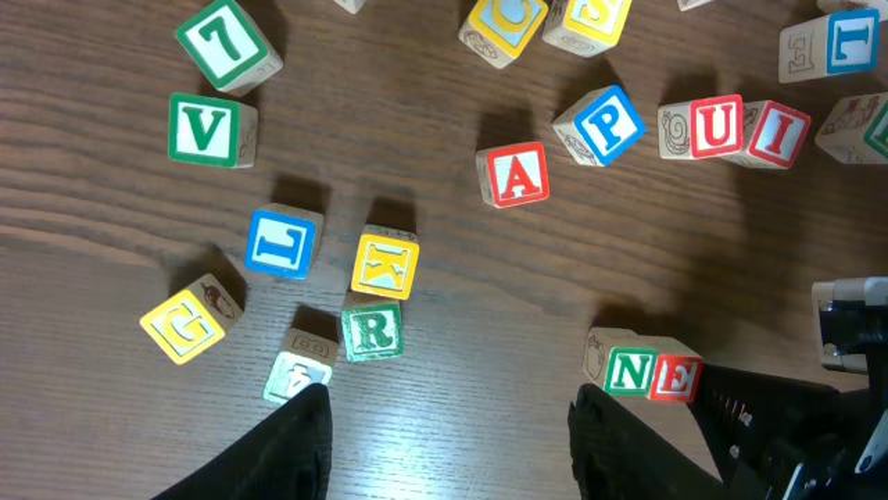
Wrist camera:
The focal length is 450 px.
- Is the gripper's aim off the green-framed cube at (x=214, y=124) by no more than 40 millimetres?
- nope
- does the yellow-faced cube at (x=386, y=259) fall within 300 millimetres of gripper tips
- yep
- Along the approach direction, how far must the gripper still advance to reach the green-framed cube at (x=214, y=124)?
- 138 millimetres
